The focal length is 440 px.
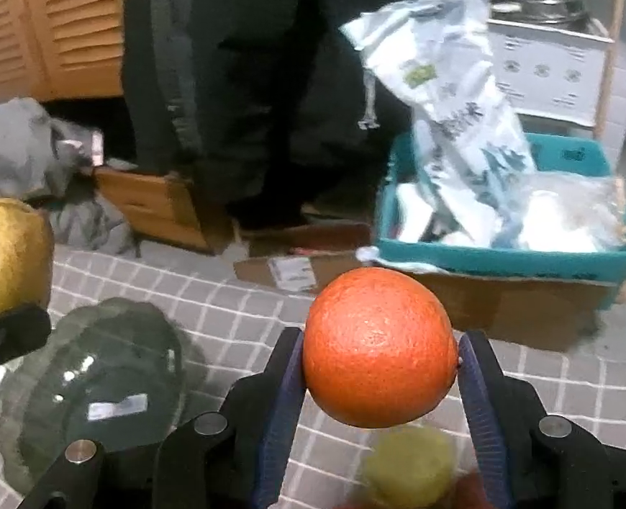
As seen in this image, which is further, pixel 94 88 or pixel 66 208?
pixel 66 208

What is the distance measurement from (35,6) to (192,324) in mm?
844

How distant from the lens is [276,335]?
1.396ft

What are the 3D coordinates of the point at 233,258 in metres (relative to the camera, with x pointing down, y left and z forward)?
(0.010, 0.194, 1.073)

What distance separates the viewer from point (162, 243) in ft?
3.721

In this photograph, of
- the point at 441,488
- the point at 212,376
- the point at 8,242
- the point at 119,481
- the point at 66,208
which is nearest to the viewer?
the point at 119,481

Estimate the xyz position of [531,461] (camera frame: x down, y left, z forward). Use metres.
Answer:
(0.037, -0.036, 0.064)

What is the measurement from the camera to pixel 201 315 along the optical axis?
0.466 meters

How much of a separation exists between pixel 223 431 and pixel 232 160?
0.620 m

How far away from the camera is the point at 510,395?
3.14 inches

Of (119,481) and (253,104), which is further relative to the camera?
(253,104)

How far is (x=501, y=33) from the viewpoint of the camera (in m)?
0.600

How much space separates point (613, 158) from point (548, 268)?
2.426ft

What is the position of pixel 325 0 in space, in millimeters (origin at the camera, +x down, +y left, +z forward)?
(-345, -7, 537)

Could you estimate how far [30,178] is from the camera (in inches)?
32.66

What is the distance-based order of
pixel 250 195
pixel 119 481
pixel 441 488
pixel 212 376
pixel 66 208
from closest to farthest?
pixel 119 481
pixel 441 488
pixel 212 376
pixel 250 195
pixel 66 208

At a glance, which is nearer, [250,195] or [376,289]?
[376,289]

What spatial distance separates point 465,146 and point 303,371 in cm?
49.9

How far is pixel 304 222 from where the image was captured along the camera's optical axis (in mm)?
985

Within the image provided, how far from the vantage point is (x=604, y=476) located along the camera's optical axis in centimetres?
5.3

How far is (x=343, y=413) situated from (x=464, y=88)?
58.3cm

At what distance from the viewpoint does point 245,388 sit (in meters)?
0.090

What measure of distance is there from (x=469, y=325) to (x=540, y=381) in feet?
0.875
